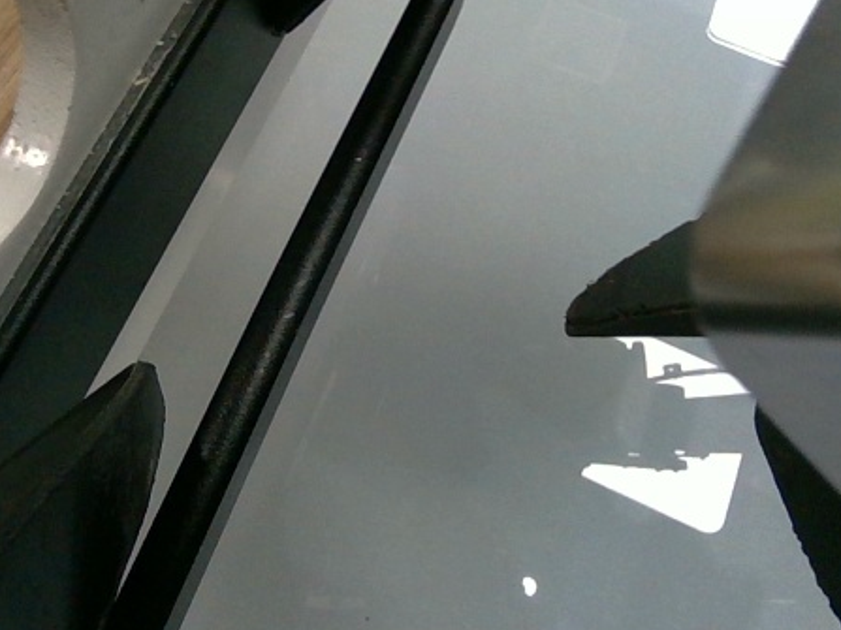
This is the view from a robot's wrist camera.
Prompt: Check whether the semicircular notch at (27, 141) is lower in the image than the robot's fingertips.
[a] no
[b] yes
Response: [a]

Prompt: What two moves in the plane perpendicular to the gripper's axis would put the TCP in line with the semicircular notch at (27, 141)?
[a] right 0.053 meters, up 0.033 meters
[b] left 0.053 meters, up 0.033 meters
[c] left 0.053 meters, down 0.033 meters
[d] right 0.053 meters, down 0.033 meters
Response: [b]

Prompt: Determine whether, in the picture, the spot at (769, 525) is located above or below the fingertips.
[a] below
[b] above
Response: [a]

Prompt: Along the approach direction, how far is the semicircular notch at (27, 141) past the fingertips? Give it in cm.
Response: 0.8 centimeters

